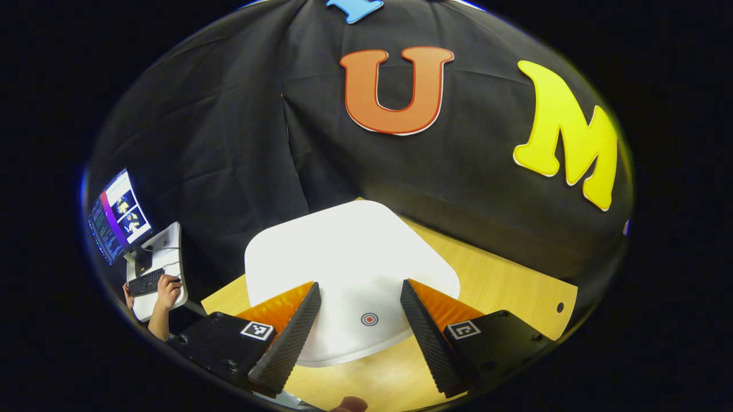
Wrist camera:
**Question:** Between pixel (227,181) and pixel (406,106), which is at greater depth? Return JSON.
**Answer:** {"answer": "pixel (227,181)"}

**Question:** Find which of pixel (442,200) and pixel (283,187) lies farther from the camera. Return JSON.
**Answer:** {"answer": "pixel (283,187)"}

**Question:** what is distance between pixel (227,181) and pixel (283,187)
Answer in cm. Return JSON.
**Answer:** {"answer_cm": 25.8}

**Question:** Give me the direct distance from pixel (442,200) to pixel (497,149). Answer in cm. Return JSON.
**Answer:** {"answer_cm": 20.1}

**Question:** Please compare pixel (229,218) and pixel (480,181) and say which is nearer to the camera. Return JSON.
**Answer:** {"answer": "pixel (480,181)"}

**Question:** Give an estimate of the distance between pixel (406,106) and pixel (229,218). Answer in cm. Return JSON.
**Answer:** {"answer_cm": 82.8}

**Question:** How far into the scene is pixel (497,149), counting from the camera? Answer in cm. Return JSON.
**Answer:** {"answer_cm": 27.6}

